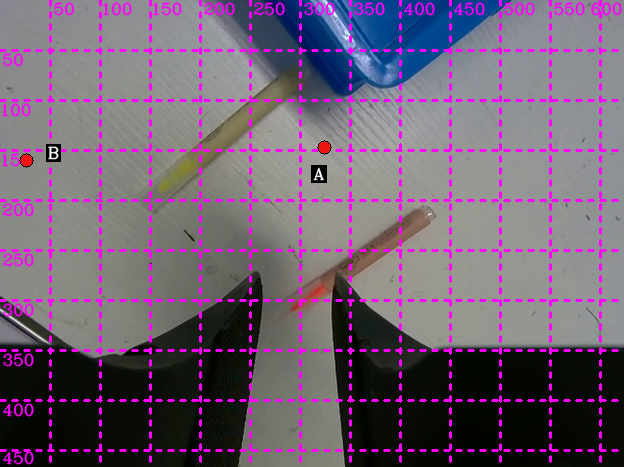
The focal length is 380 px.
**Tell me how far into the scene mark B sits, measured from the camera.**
Approximately 20.9 cm.

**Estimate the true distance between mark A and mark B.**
approx 16.6 cm

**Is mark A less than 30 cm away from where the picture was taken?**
yes

